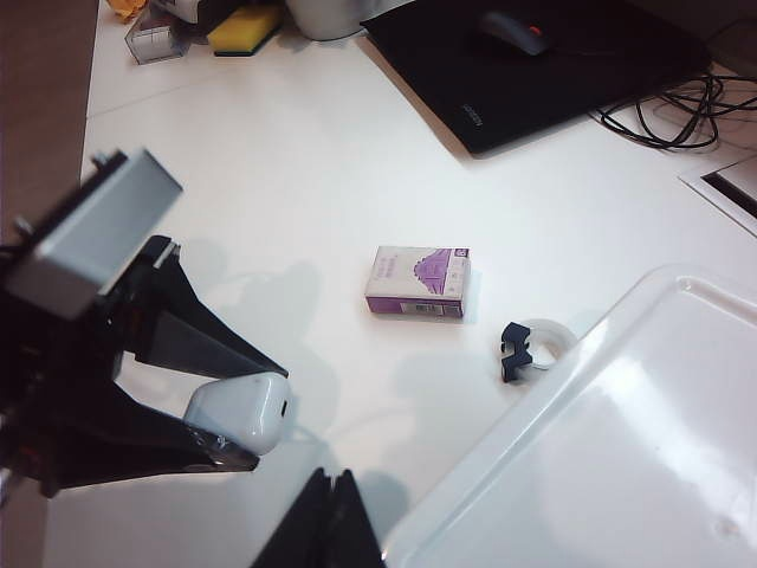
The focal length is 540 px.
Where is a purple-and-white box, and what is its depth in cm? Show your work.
Position in the image: (419, 281)
Edge pixels: (370, 277), (467, 283)
Size in the image = √((467 − 370)² + (283 − 277)²) = 97 px
Real size ≈ 7.4 cm
Depth = focal length × real size / size in the image = 540 × 7.4 / 97 = 41.2 cm
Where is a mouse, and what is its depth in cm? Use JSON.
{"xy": [529, 38], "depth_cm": 59.2}
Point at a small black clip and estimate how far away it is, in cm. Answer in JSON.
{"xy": [516, 334], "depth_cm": 37.2}
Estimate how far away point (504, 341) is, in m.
0.375
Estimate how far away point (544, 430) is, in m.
0.178
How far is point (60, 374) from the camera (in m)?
0.215
